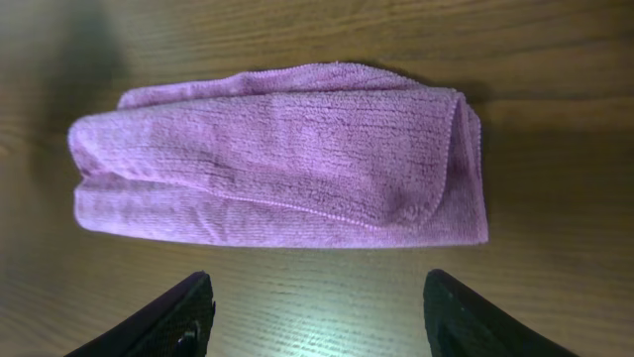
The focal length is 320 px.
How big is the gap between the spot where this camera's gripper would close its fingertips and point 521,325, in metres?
0.053

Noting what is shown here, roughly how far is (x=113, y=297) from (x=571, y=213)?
0.319 meters

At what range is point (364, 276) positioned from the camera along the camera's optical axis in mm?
188

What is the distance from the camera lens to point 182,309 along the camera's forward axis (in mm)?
75

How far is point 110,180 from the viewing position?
25.3 cm

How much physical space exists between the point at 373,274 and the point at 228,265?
102 millimetres

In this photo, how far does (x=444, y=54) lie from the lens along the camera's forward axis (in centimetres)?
18.9

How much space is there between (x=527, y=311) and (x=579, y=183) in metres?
0.067

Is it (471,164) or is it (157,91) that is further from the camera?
(157,91)

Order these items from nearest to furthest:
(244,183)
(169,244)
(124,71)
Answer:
(244,183), (169,244), (124,71)

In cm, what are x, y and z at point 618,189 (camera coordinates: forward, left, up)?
(14.9, -14.2, -0.6)

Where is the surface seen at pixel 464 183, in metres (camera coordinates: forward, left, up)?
(0.159, -0.074, -0.003)

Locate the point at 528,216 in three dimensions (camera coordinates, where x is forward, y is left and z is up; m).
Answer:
(0.161, -0.108, -0.020)

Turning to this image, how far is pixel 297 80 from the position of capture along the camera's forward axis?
0.214 meters

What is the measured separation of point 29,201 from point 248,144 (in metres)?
0.281

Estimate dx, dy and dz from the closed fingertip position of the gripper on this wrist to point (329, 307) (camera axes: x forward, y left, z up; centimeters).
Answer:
(9.8, -0.9, -4.4)

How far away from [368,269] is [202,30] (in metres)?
0.232

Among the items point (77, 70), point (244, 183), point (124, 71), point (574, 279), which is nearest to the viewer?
point (574, 279)

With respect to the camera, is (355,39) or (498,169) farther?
(355,39)

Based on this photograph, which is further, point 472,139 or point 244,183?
point 244,183

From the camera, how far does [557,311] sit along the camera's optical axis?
0.494 feet

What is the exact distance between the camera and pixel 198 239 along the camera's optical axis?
0.219m

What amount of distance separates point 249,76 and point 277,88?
0.026 metres

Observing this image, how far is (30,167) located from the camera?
336 mm

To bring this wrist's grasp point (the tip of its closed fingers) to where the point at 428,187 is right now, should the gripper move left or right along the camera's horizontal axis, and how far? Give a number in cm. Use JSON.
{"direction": "right", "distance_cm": 5.5}

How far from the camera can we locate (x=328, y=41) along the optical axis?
0.220 metres

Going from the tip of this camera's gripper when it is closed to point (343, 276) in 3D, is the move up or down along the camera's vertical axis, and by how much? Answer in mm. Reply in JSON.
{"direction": "down", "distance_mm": 24}
